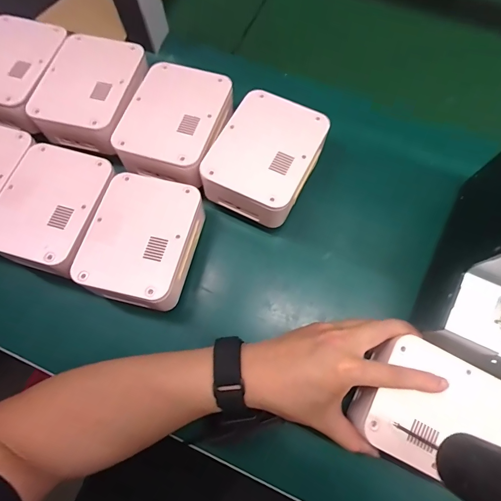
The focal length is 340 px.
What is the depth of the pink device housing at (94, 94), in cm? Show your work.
Edges: (107, 38), (65, 146)
True size: about 13.3 cm
Size in pixels = sqrt((107 - 65)^2 + (146 - 38)^2) = 116 px
Distance = focal length * true size / size in pixels = 340 * 13.3 / 116 = 39.0 cm
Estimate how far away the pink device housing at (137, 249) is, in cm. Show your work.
Edges: (160, 179), (119, 301)
True size: about 13.3 cm
Size in pixels = sqrt((160 - 119)^2 + (301 - 179)^2) = 129 px
Distance = focal length * true size / size in pixels = 340 * 13.3 / 129 = 35.1 cm
